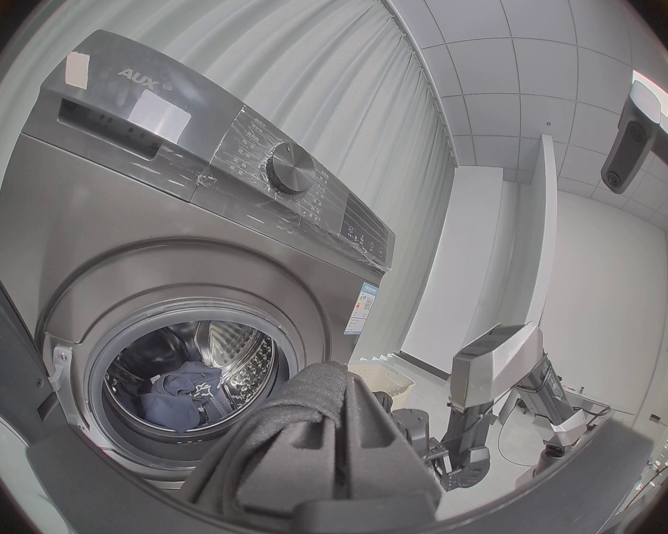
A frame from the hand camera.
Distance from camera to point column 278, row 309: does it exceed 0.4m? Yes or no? no
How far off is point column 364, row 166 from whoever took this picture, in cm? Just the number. 112.7
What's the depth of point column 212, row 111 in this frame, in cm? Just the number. 14.1
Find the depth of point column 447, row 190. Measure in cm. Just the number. 237.3
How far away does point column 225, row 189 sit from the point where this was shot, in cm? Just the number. 17.3
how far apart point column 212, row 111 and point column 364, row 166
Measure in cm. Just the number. 113.5
